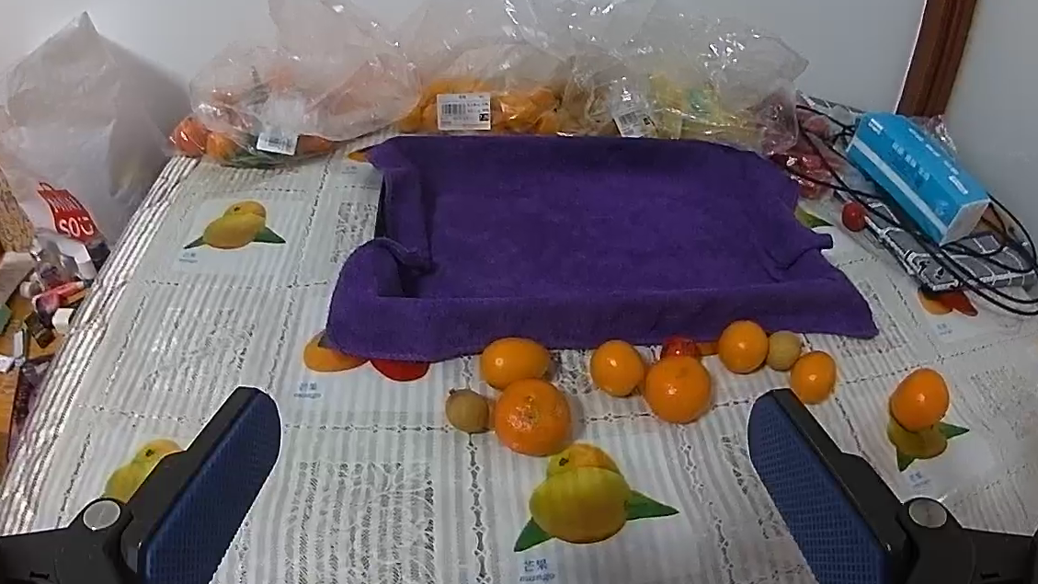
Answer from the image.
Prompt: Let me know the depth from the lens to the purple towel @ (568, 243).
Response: 43.7 centimetres

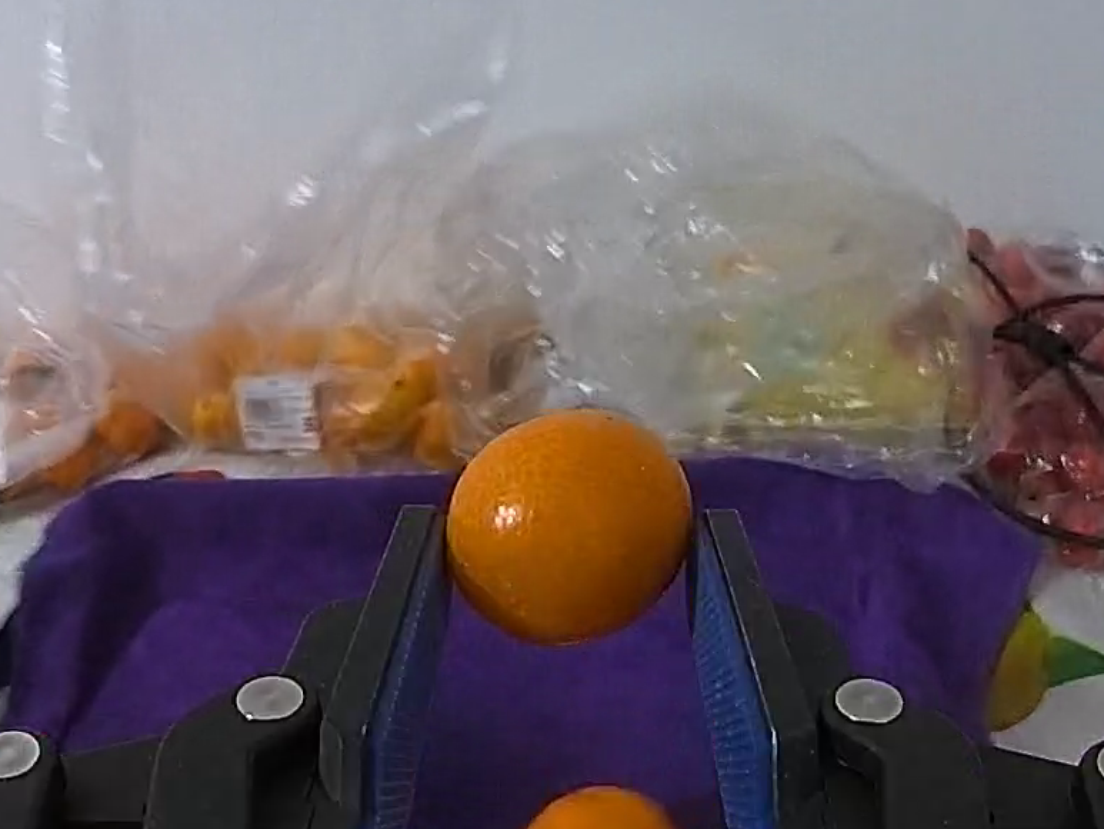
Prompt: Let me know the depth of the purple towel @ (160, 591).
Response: 33.5 centimetres

